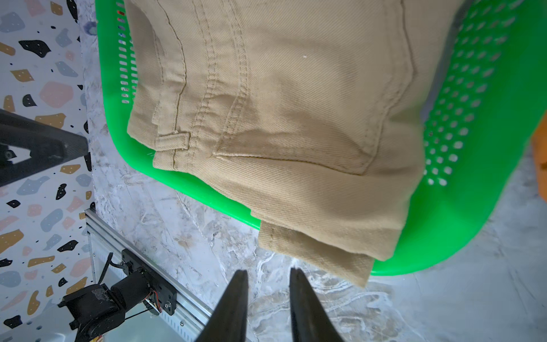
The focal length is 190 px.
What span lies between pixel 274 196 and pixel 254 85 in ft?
0.28

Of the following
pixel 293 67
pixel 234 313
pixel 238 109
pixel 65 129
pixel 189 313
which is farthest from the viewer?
pixel 65 129

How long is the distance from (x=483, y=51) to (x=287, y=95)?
0.370 ft

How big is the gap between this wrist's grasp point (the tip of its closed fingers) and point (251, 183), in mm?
65

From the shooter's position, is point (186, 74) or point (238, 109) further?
point (186, 74)

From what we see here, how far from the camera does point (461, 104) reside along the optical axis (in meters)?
0.11

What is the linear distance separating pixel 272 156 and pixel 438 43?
0.11 meters

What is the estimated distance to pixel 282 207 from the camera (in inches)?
5.27

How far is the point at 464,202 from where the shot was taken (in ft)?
0.34

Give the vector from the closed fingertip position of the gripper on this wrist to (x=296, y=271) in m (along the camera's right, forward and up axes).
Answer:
(0.012, -0.004, 0.006)

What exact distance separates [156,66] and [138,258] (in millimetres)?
459

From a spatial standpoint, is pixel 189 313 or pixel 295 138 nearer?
pixel 295 138

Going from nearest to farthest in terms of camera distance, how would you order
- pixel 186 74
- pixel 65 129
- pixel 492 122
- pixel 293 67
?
1. pixel 492 122
2. pixel 293 67
3. pixel 186 74
4. pixel 65 129

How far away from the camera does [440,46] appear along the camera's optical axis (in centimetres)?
9.7

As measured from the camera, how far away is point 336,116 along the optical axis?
0.427ft

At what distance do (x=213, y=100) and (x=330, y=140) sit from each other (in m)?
0.11

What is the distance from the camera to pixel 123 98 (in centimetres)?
23.7

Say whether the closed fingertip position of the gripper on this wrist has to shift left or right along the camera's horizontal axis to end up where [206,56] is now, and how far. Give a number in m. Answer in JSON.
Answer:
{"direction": "left", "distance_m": 0.055}

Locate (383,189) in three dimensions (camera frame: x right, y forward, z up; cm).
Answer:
(6.8, 11.5, -1.1)

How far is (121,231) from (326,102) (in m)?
0.60

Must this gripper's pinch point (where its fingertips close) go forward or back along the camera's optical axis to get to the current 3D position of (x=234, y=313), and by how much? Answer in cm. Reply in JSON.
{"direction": "back", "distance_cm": 2.7}

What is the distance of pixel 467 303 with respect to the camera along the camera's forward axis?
0.19 m

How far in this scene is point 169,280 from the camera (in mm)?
434

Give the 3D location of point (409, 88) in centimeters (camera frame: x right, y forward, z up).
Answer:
(7.8, 10.7, 4.2)

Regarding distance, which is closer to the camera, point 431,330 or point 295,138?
point 295,138

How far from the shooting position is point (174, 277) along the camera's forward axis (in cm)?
42.2

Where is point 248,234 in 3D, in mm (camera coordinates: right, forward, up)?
(-33, 301, -95)
